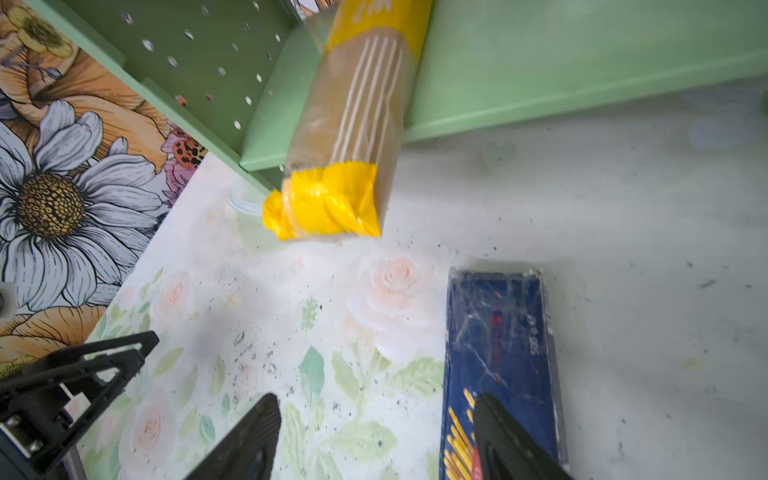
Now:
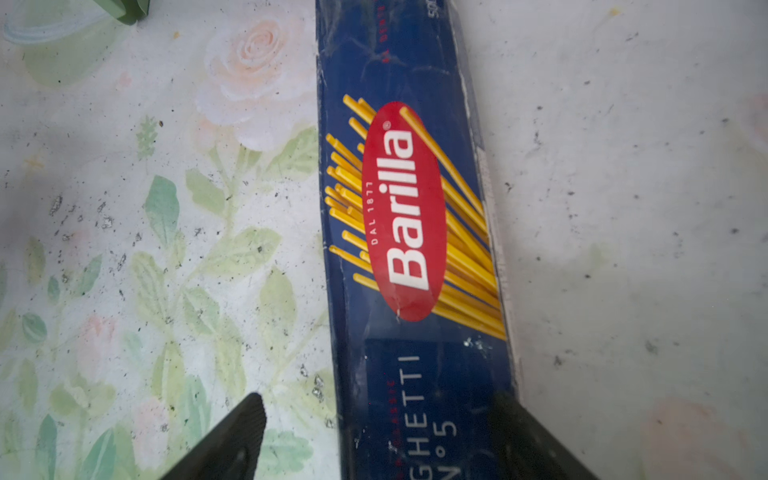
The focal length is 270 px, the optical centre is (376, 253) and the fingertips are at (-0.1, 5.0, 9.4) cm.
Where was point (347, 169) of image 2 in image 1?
[462, 446]
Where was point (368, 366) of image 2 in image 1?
out of view
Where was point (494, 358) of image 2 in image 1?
out of view
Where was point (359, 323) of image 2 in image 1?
out of view
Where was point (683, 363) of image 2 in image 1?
out of view
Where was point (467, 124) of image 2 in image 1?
[556, 447]
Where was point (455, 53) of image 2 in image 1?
[550, 384]
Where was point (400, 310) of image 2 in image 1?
out of view
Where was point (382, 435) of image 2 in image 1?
out of view
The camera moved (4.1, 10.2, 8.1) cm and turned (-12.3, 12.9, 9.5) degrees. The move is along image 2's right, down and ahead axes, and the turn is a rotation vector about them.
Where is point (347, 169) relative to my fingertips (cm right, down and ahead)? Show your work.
Match in image 1: (462, 446)
Lens distortion: small, but non-square pixels can throw off triangulation
Estimated depth ≈ 11.7 cm
Right of the camera ≈ -1.3 cm
Down from the camera ≈ -3.4 cm
From the fingertips = (right, down, depth) − fingertips = (-1.3, -3.4, 11.7) − (-0.1, 5.0, 9.4) = (-1.2, -8.4, 2.3) cm
If I closed now, would that point be between the fingertips? no
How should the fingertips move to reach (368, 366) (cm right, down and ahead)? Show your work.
Match in image 1: out of view, so can't triangulate
Estimated depth ≈ 10.5 cm
Right of the camera ≈ -0.3 cm
Down from the camera ≈ 4.1 cm
From the fingertips = (right, down, depth) − fingertips = (-0.3, 4.1, 10.5) − (-0.1, 5.0, 9.4) = (-0.2, -0.9, 1.1) cm
If I closed now, would that point be between the fingertips? maybe
